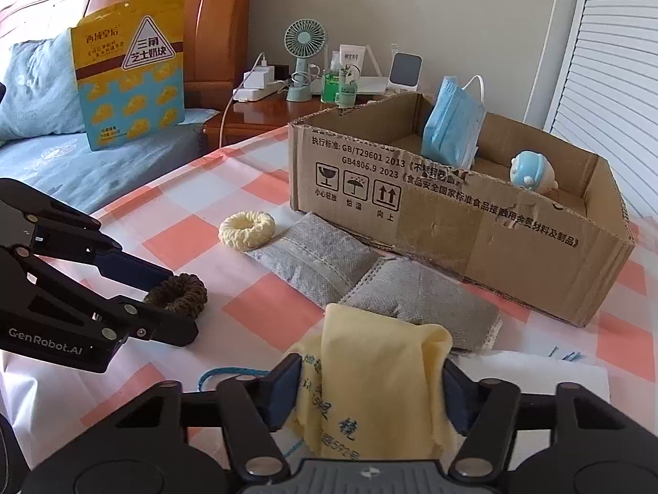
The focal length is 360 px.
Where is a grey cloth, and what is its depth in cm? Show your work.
Position in the image: (399, 288)
Edge pixels: (363, 277), (498, 329)
Apparent size = sqrt((498 - 363)**2 + (329 - 277)**2) = 145 px
True size ~ 9.2 cm
Depth = focal length * true size / apparent size = 360 * 9.2 / 145 = 22.8 cm
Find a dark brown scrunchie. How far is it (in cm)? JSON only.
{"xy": [181, 294], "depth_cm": 19.1}
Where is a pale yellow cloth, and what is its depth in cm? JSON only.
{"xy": [370, 398], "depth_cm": 12.5}
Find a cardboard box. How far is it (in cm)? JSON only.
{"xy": [555, 253], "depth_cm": 19.8}
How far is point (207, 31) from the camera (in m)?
0.645
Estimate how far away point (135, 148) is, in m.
0.558
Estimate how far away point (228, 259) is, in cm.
24.2
